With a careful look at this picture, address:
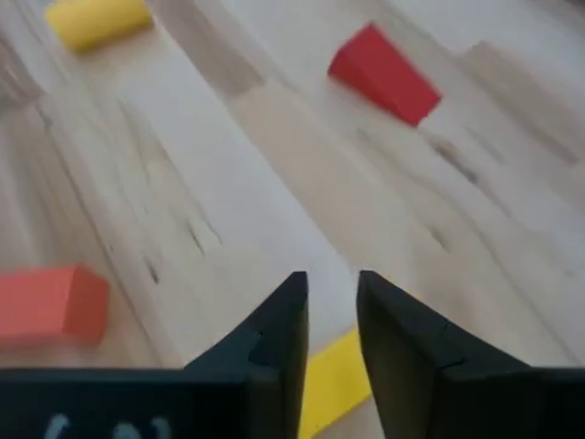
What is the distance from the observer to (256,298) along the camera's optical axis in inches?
7.40

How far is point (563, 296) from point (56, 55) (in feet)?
1.110

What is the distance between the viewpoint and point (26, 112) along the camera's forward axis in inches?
10.08

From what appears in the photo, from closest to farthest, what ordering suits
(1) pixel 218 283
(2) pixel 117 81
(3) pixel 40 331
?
(3) pixel 40 331 → (1) pixel 218 283 → (2) pixel 117 81

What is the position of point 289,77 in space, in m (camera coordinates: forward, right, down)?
(0.244, -0.002, -0.088)

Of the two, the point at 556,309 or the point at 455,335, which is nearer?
the point at 455,335

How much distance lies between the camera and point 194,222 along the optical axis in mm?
209

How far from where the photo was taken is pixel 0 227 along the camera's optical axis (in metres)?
0.221

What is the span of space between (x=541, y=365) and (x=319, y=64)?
0.199 meters

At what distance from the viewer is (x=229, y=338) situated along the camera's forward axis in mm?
68

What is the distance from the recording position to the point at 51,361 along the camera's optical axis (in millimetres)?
186

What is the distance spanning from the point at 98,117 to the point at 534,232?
25.5cm

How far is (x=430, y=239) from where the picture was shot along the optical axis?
0.191m

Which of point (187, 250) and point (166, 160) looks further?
point (166, 160)

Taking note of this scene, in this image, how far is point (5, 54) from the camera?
28.3 centimetres

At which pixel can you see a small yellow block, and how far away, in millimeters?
[335,378], 155 millimeters

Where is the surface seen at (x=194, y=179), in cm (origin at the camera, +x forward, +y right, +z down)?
(22.0, -5.4, -2.2)

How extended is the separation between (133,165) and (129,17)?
0.365ft
